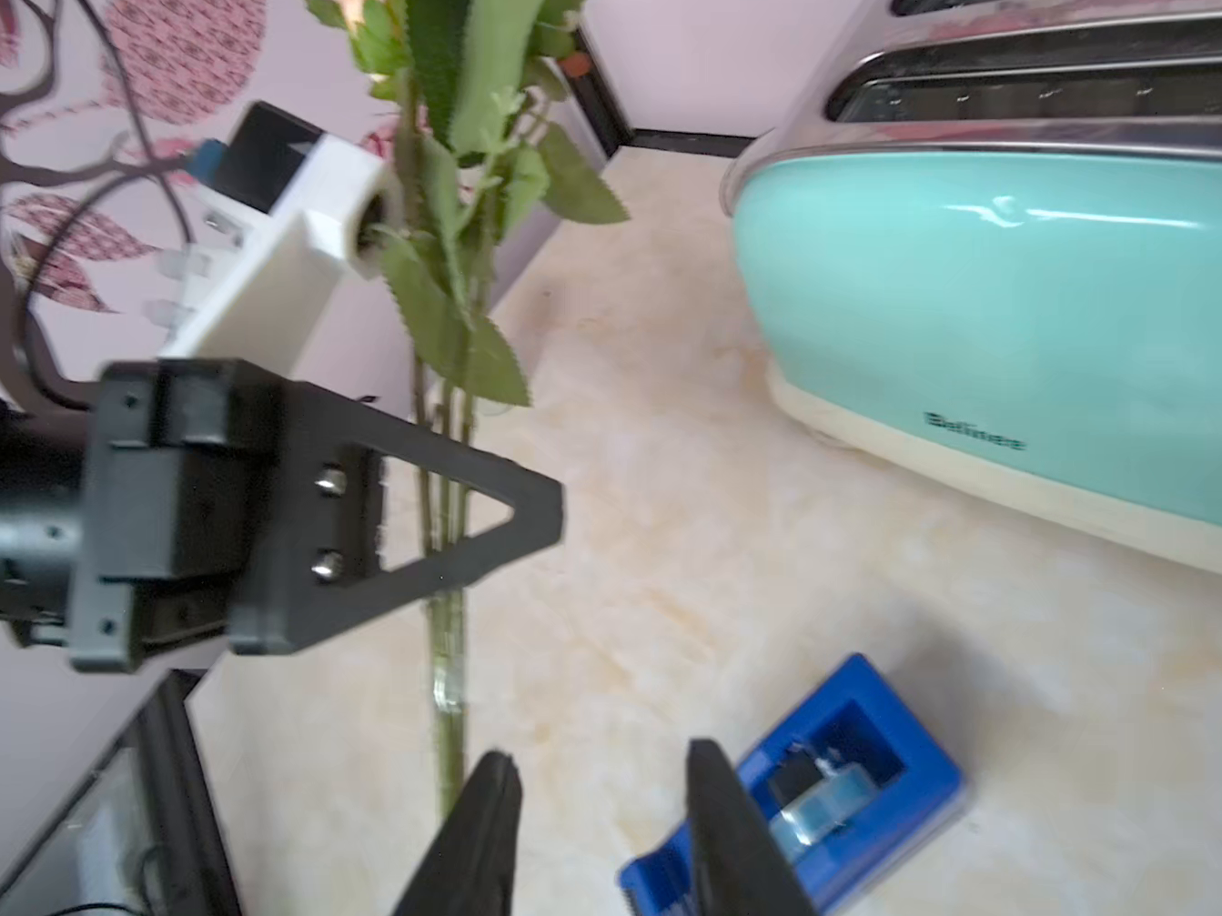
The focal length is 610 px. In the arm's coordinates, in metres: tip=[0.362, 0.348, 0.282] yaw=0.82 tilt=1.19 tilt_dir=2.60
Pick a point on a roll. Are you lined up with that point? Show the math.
Roll: pixel (822, 806)
Going straight down, the gripper lands at: (857, 896)
Gap right in the picture: about -0.001 m
Gap up in the picture: about 0.024 m
Picture right, in the arm's axes = (cos(yaw), sin(yaw)) = (cos(0.82), sin(0.82)) = (0.682, 0.731)
Picture up, in the arm's axes = (-sin(yaw), cos(yaw)) = (-0.731, 0.682)
Move = gap right * picture right + gap up * picture up = -0.001 * (0.682, 0.731) + 0.024 * (-0.731, 0.682) = (-0.018, 0.016) m
Target = tip + move = (0.362, 0.348) + (-0.018, 0.016) = (0.344, 0.364) m
Distance to move = sqrt((-0.018)^2 + 0.016^2) = 0.024 m
Lined up (within 0.02 m)? 0.024 >= 0.02, so no
